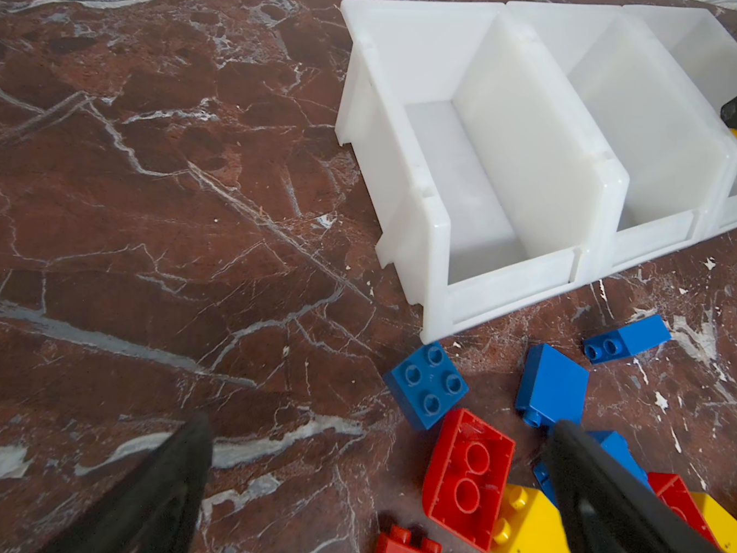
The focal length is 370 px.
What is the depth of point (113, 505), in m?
0.067
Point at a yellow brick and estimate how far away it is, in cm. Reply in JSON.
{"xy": [732, 535], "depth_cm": 20.6}
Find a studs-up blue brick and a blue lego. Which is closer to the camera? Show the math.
Studs-up blue brick: at (425, 382), depth ≈ 19.5 cm
Blue lego: at (553, 387), depth ≈ 21.7 cm
Comparison: 19.5 < 21.7
Closer to the camera: studs-up blue brick
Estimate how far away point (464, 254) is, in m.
0.255
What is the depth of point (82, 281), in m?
0.191
